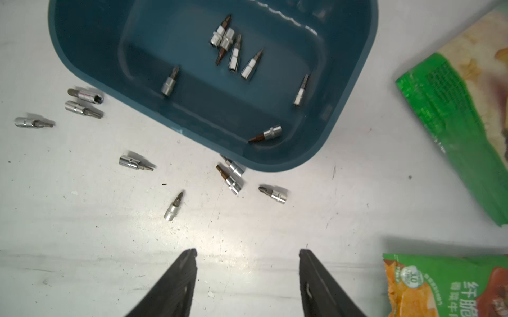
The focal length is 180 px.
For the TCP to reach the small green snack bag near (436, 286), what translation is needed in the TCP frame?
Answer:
Right 7.5 inches, down 4.0 inches, forward 1.8 inches.
